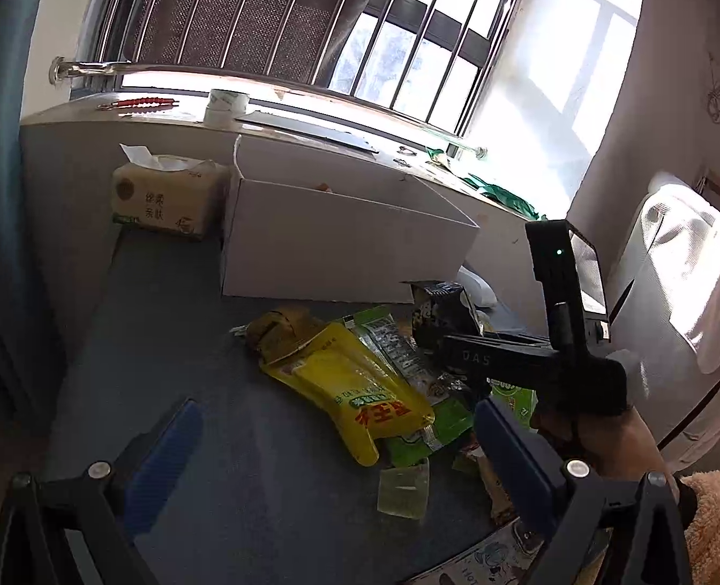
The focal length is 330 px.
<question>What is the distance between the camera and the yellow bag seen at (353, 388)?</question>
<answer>Approximately 23.2 centimetres.</answer>
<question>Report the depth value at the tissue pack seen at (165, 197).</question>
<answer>Approximately 32.7 centimetres.</answer>
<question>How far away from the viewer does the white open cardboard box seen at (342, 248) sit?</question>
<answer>Approximately 32.5 centimetres.</answer>
